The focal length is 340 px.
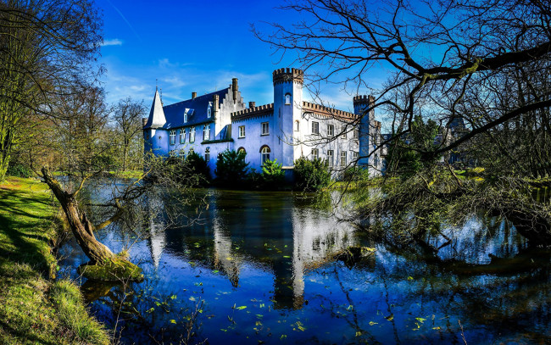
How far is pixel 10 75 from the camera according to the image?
42.2 feet

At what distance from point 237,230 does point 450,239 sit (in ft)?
23.1

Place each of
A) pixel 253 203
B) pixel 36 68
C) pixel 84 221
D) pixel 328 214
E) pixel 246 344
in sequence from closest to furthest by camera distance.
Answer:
pixel 246 344, pixel 84 221, pixel 36 68, pixel 328 214, pixel 253 203

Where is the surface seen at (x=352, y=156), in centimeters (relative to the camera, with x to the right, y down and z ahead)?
(884, -186, 3972)

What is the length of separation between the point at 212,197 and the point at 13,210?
501 inches

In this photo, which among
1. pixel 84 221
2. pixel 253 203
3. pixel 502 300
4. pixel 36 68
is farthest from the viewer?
pixel 253 203

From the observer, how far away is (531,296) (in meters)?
6.62

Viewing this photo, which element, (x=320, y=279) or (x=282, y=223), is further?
(x=282, y=223)

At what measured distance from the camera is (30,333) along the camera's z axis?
4309 mm

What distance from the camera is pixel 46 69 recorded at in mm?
13945

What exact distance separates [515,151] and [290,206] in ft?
36.6

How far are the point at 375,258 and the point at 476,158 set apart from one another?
5506mm

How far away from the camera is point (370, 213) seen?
10461 mm

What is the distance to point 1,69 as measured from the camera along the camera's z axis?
8094mm

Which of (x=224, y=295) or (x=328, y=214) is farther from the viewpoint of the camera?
(x=328, y=214)

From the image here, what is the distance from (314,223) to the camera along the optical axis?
46.0ft

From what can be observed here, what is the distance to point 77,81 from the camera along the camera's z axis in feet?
39.8

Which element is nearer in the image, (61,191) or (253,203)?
(61,191)

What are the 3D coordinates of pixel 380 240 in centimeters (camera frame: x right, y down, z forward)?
(331, 214, 1088)

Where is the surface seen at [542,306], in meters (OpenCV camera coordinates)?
(4.80, 2.40, 6.18)

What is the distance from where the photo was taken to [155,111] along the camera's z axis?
48.2 m

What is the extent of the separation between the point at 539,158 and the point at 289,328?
27.2 feet

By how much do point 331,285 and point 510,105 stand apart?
7.62 metres
